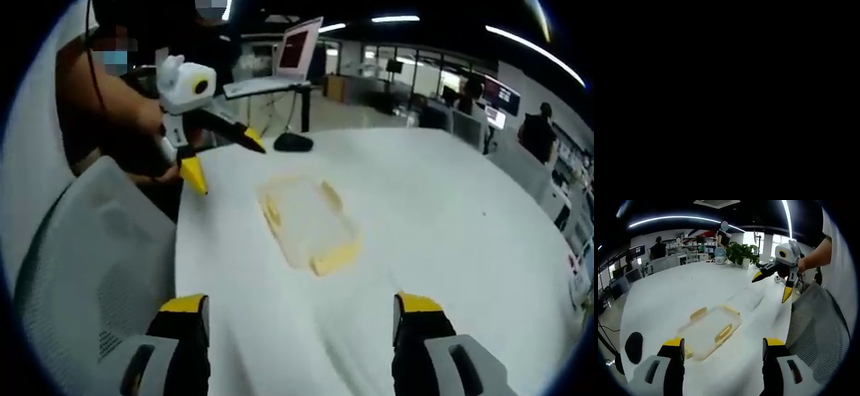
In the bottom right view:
which farther the leafy green potted plant at (742, 253) vs the white table at (679, 287) - The leafy green potted plant
the spot at (679, 318) distance from lens - 0.243 m
the spot at (740, 319) z-depth - 0.260 m
distance camera to the spot at (717, 259) - 0.946 m
nearer of the spot at (743, 229) and the spot at (740, 250) - The spot at (740, 250)
the spot at (690, 346) z distance from camera - 0.172 m
point-to-point distance the spot at (740, 319)–the white table at (679, 287) - 0.357 m
